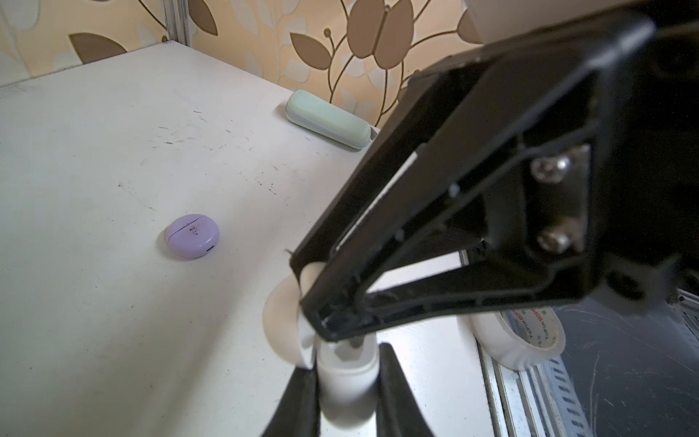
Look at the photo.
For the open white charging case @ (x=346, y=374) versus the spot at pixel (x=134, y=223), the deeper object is the spot at pixel (x=134, y=223).
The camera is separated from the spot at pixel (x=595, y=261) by 6 cm.
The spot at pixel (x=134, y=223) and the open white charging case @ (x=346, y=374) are 31 cm apart.
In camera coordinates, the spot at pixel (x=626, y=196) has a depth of 6 cm.
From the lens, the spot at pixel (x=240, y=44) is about 62 cm away.
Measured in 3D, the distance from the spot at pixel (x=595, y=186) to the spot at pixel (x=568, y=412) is 38 cm.
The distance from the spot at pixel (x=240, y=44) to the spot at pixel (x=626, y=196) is 78 cm.
